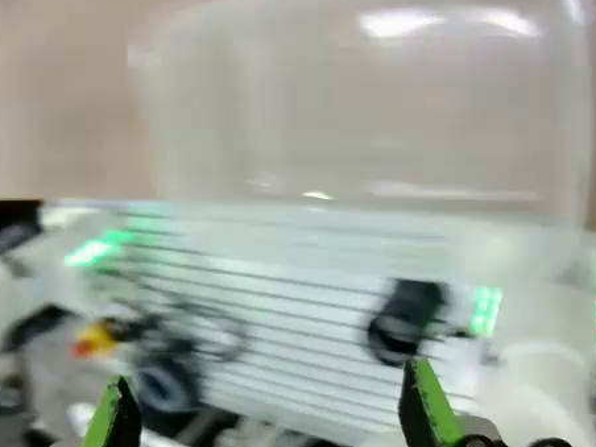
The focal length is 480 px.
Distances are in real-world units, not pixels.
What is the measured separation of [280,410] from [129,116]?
0.57m

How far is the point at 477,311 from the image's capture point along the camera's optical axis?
0.53 m

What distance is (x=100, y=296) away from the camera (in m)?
0.85

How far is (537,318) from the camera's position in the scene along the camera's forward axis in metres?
0.41

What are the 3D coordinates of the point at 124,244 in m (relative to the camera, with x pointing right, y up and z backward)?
(-0.317, -0.036, -0.840)

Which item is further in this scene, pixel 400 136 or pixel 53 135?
pixel 53 135

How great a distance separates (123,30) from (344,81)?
10.70 inches

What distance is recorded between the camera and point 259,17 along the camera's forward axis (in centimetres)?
41.7

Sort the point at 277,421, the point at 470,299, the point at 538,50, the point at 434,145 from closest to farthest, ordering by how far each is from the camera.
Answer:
the point at 538,50, the point at 434,145, the point at 470,299, the point at 277,421

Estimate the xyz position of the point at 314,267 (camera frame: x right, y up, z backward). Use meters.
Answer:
(0.023, -0.061, -0.669)

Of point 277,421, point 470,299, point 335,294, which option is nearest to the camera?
point 470,299

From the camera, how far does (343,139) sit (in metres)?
0.42

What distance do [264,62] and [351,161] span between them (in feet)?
0.40

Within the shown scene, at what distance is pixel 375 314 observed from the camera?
560 mm

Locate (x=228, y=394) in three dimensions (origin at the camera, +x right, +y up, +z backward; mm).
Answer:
(-129, -325, -864)

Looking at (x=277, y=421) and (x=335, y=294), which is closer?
(x=335, y=294)

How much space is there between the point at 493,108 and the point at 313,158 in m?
0.17

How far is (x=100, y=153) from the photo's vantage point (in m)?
0.58

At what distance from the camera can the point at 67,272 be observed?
78.6cm

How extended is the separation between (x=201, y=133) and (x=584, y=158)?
369 millimetres

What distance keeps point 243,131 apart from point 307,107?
0.253ft

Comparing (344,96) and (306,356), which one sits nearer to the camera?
(344,96)

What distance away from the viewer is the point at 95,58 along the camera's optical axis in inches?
20.80
